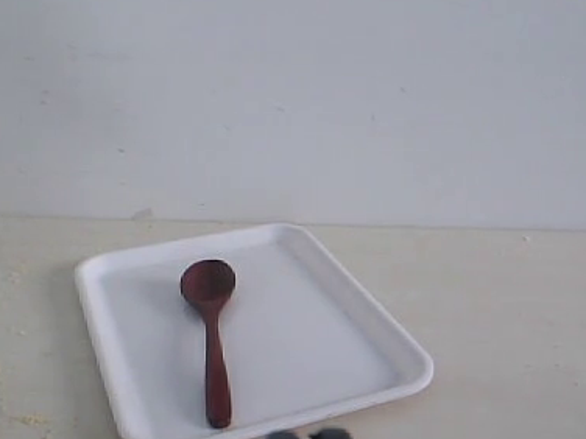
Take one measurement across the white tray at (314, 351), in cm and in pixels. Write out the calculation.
Physical size ≈ 19.5 cm
Edges: (99, 366), (370, 297)
Apparent size = √((370 − 99)² + (366 − 297)²) = 280 px
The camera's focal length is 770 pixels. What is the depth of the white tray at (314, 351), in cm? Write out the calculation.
Depth = focal length × physical size ÷ apparent size = 770 × 19.5 ÷ 280 = 53.6 cm
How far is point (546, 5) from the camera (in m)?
0.59
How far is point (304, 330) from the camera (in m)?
0.54
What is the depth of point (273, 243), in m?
0.66
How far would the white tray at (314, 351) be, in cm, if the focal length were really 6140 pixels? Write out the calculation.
Depth = focal length × physical size ÷ apparent size = 6140 × 19.5 ÷ 280 = 427.6 cm
